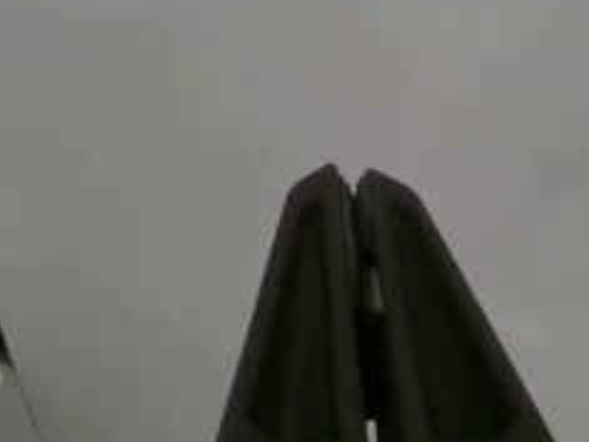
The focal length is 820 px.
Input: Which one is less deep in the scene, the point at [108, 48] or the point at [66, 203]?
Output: The point at [108, 48].
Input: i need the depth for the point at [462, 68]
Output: 0.313 m.
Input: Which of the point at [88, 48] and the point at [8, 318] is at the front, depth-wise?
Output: The point at [88, 48].
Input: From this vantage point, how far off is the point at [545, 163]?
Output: 0.330 m.
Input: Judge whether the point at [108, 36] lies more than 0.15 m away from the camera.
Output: Yes.
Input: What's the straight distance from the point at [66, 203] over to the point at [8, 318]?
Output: 0.111 m.
